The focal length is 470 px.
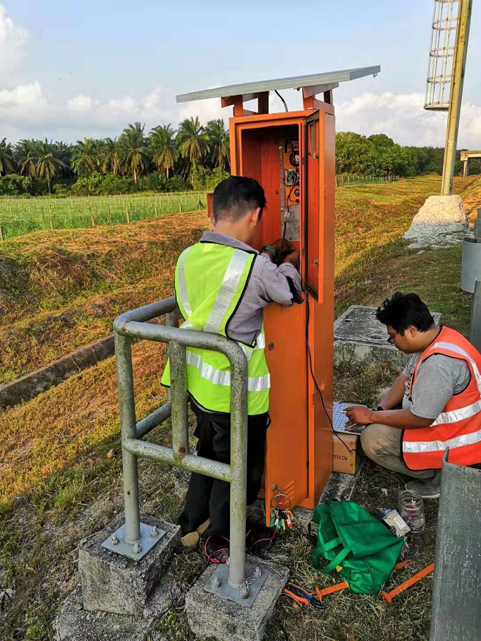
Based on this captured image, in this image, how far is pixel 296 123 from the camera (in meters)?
2.63

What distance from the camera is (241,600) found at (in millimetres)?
2152

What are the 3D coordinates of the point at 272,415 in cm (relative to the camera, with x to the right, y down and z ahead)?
(18, 54, 264)

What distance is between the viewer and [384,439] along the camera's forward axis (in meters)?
3.32

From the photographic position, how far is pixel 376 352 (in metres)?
5.26

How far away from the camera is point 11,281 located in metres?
10.1

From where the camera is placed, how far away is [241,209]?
7.64 ft

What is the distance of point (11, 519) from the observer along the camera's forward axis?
3.58 m

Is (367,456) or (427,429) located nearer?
(427,429)

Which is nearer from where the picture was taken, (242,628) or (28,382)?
(242,628)

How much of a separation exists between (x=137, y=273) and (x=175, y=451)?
35.6 ft

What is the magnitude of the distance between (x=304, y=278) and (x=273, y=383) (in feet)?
2.25

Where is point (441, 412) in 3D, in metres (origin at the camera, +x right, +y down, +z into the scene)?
(1.23, 0.56, 2.88)

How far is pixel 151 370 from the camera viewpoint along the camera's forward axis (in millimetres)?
6488

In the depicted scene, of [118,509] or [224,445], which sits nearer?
[224,445]

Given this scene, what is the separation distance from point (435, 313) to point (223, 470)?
15.4 ft

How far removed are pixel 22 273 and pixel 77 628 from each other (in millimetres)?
9366

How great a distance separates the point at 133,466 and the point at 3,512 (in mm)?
2022

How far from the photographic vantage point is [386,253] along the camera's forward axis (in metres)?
13.6

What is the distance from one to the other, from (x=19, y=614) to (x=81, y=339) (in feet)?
20.0

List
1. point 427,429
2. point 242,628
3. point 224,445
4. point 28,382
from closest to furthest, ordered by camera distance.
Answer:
point 242,628
point 224,445
point 427,429
point 28,382

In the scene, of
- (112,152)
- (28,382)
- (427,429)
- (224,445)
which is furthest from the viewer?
(112,152)

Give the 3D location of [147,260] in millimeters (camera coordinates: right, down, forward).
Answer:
(-2648, -1694, 13336)
